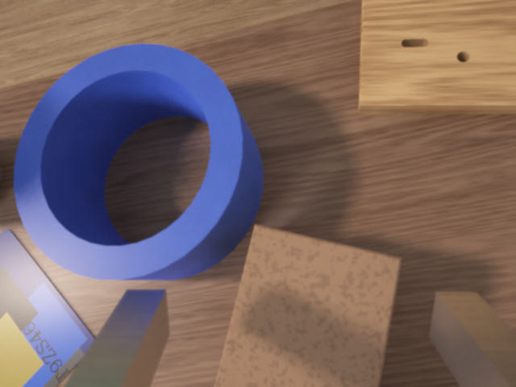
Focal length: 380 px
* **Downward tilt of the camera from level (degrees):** 73°
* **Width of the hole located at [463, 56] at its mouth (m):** 0.006 m
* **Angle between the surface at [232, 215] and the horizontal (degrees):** 90°
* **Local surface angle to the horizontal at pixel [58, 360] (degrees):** 0°
